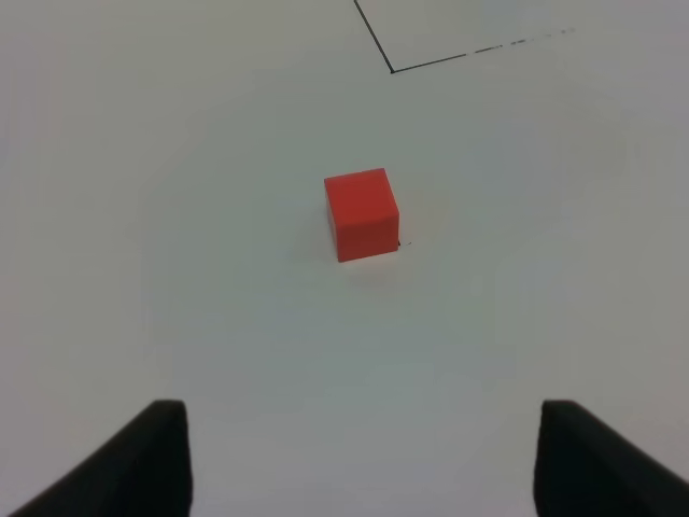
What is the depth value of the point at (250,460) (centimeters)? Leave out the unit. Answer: 35.1
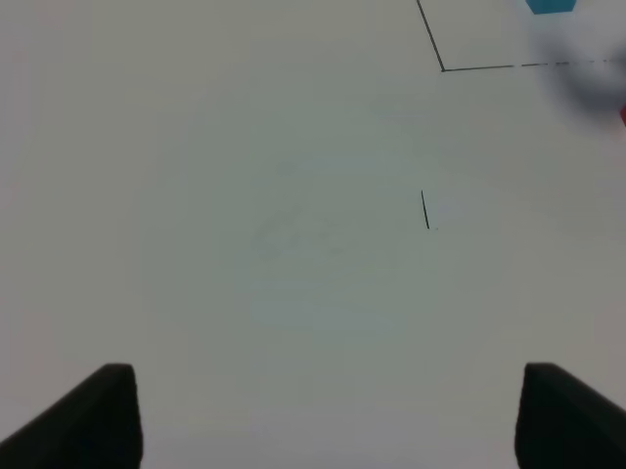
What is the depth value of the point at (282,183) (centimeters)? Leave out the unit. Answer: 45.3
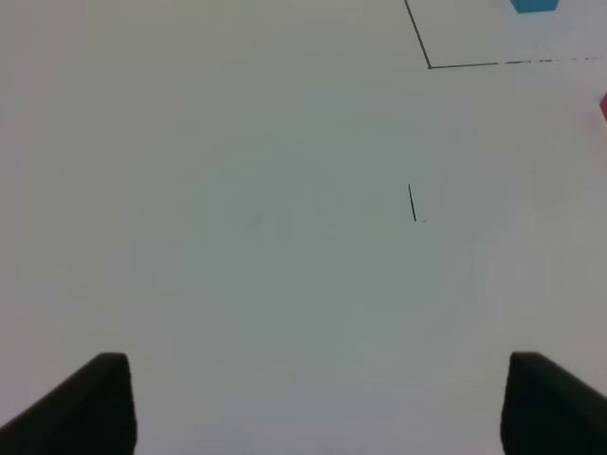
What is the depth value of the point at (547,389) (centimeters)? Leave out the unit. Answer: 10.8
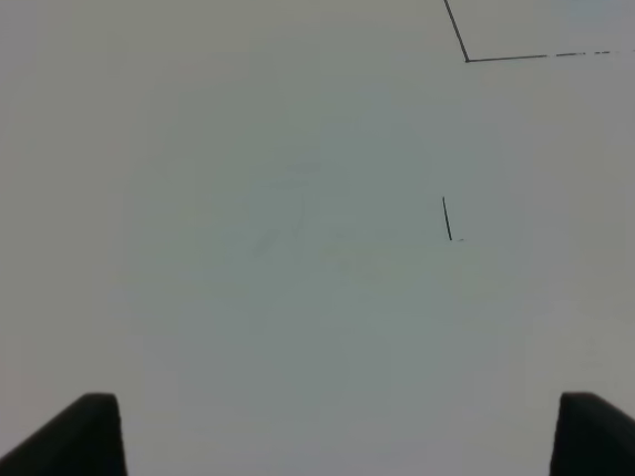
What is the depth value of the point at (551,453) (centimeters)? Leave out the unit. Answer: 34.2
